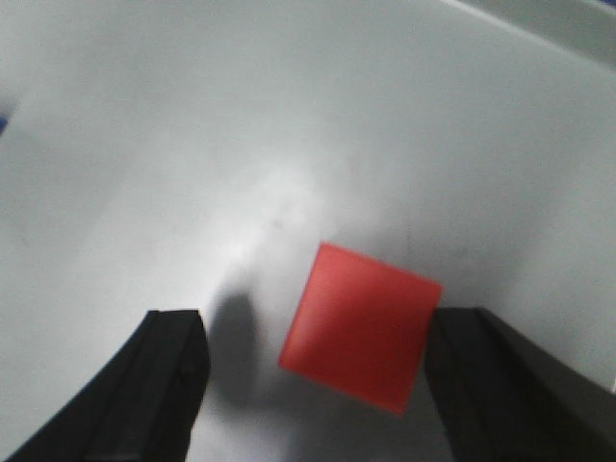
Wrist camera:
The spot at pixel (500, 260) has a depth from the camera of 16.3cm.
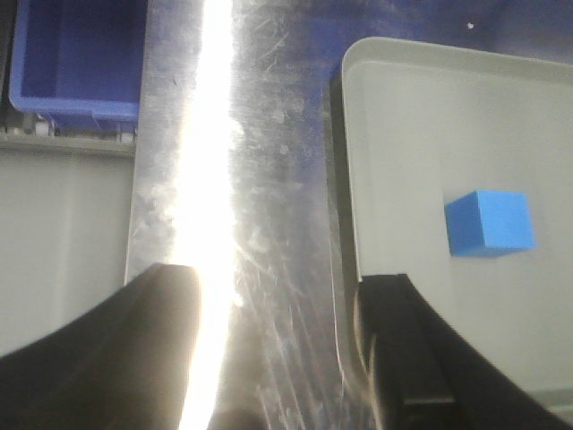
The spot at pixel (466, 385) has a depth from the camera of 7.4cm.
